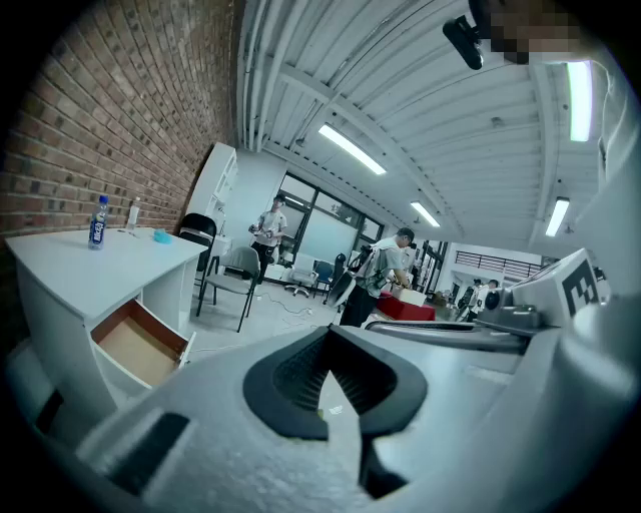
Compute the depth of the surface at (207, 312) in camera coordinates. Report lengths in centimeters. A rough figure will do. 127
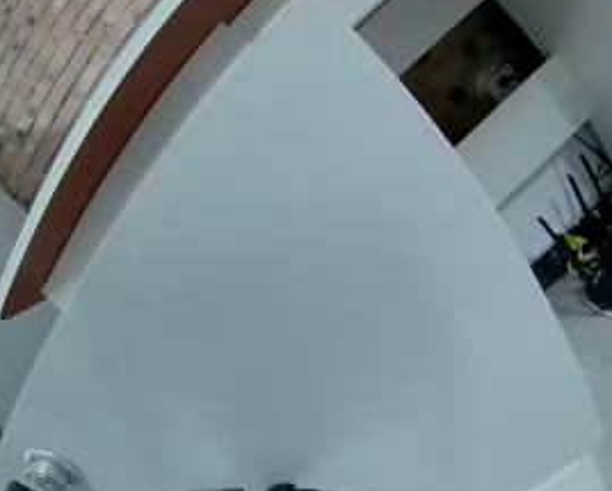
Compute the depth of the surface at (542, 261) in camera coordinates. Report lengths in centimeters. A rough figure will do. 76
